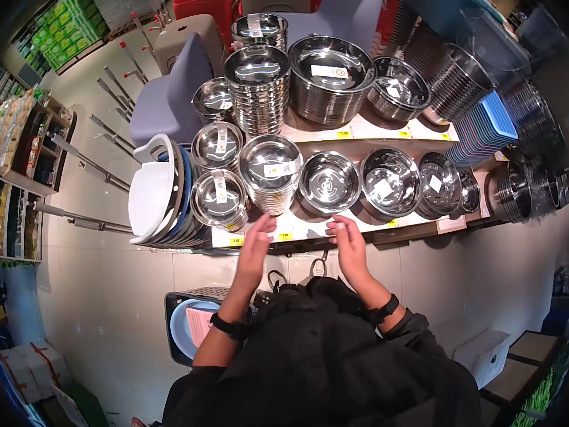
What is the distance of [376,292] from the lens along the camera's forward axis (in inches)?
14.67

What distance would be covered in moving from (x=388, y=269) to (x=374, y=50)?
1.325 meters

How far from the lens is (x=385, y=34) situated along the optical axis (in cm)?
67.4

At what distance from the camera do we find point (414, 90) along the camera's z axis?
43.9 centimetres

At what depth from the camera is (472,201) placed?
2.088ft

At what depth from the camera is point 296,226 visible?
23.71 inches

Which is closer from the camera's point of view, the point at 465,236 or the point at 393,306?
the point at 393,306

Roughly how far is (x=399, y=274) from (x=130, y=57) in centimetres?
210.5

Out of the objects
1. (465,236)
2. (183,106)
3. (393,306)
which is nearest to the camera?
(393,306)

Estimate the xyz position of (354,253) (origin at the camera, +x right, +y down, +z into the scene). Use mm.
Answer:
(132, 77, 394)

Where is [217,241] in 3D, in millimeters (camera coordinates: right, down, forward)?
(-189, 79, 594)

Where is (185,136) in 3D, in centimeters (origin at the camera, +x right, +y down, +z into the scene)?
(-32.1, -24.9, 62.5)

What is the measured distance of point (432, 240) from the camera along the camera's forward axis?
133.7cm

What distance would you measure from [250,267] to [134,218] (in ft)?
2.011

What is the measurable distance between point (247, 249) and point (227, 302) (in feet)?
0.342

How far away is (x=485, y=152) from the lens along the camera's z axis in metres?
0.470

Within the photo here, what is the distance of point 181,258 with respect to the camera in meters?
1.299

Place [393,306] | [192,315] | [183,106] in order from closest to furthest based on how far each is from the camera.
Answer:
1. [393,306]
2. [183,106]
3. [192,315]

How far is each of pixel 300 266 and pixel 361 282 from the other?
0.976 meters

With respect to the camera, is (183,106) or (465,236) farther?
(465,236)

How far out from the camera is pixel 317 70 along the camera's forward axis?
383mm

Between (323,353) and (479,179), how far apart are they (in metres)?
0.914
